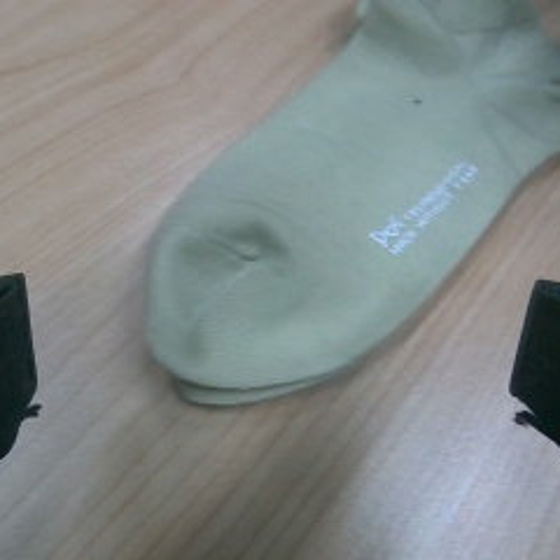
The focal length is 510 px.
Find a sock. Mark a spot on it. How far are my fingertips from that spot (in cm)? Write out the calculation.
Where the fingertips would meet: at (272, 309), depth ≈ 11.2 cm
Sock: at (318, 232), depth ≈ 15.3 cm
Forward = object depth - fingertip depth = 15.3 - 11.2 = 4.1 cm
Right of the fingertips ≈ 1.8 cm
Down from the fingertips ≈ -2.1 cm
Straight-line distance = √(forward² + right² + down²) = √(4.1² + 1.8² + (-2.1)²) = 4.9 cm
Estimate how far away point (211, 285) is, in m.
0.138
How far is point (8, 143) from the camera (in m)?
0.164
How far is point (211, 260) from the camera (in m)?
0.139
